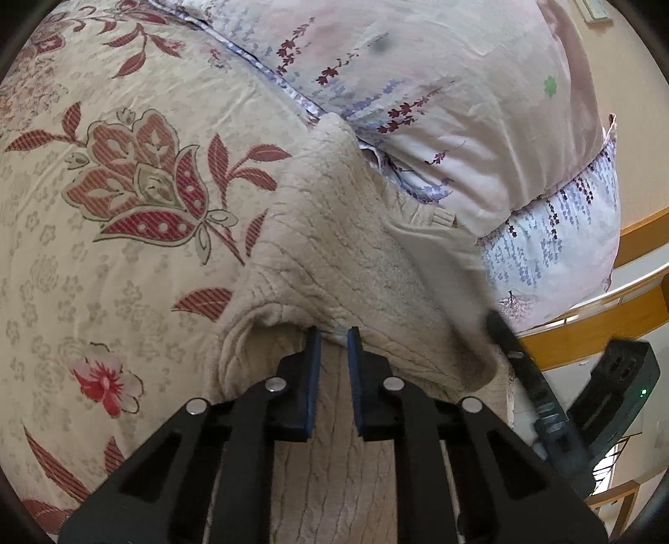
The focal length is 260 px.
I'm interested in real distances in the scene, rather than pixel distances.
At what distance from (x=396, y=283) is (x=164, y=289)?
13.2 cm

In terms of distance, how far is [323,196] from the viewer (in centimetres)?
13.5

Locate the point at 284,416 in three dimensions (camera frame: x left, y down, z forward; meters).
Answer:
(0.014, 0.042, 0.065)

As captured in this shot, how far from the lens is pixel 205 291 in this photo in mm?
94

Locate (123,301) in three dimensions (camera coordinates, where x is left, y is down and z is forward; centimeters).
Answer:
(7.3, 1.0, 6.8)

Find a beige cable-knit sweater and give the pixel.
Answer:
[335,251]

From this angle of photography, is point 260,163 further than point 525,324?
No

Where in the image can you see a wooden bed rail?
[606, 327]

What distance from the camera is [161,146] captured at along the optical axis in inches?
3.59

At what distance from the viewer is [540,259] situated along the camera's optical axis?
12.90 inches

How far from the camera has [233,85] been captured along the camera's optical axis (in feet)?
0.443

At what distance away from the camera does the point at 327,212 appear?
13.3 cm

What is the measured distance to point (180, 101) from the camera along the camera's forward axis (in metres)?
0.103

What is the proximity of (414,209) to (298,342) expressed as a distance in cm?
18.3

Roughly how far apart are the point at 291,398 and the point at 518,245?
0.405 m

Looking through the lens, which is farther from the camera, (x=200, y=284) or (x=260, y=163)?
(x=260, y=163)

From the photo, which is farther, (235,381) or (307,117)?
(307,117)

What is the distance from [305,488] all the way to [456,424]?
0.250 ft

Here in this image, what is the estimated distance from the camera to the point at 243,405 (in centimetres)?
6.5
